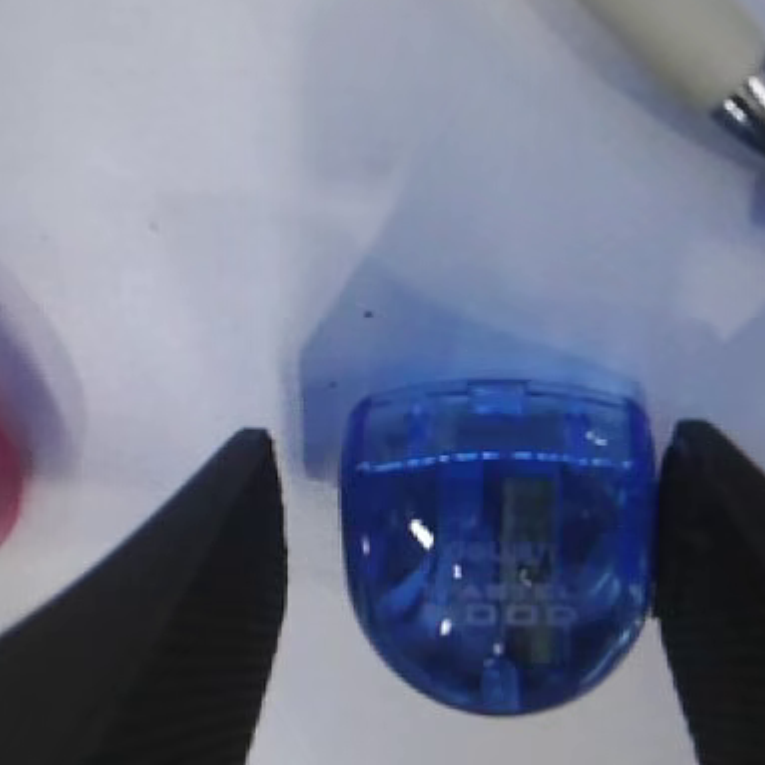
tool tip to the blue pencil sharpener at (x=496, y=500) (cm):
1.4
